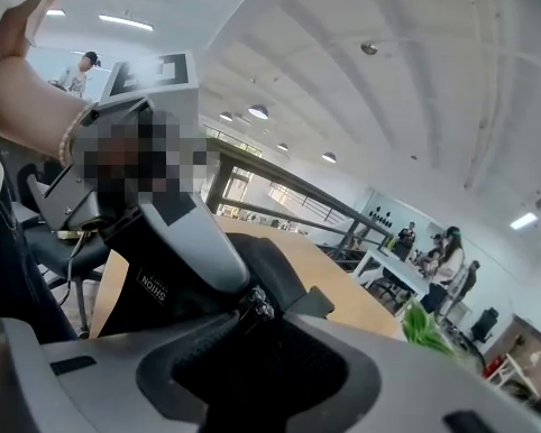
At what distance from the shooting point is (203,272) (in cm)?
10.3

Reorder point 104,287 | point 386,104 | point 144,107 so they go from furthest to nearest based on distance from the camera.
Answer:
point 386,104
point 104,287
point 144,107

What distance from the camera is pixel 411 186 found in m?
4.852

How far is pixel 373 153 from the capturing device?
18.854 ft

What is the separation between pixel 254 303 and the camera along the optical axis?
0.106 m

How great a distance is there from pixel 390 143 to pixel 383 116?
138.8cm

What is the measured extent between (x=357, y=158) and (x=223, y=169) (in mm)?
6751

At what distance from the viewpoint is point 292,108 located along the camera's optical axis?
5.423 meters

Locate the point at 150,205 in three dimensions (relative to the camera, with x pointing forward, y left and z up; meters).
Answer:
(0.096, 0.078, 0.008)

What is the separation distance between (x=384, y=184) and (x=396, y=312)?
4.655m

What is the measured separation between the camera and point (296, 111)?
5562 millimetres

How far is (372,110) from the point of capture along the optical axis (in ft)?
12.779

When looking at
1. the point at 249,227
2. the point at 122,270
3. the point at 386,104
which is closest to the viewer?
the point at 122,270

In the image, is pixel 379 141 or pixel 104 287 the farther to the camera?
pixel 379 141

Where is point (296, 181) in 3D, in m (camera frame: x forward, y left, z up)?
(0.906, -0.142, 0.190)

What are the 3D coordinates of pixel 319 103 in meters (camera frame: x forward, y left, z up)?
(4.683, -1.514, 3.453)

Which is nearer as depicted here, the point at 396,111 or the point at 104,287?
the point at 104,287

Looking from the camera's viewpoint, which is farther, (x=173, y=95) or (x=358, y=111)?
(x=358, y=111)

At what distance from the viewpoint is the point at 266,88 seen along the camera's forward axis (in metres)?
4.684

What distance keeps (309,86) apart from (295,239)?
5.024 meters

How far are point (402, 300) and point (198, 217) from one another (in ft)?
13.861

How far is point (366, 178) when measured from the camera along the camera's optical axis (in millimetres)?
5836
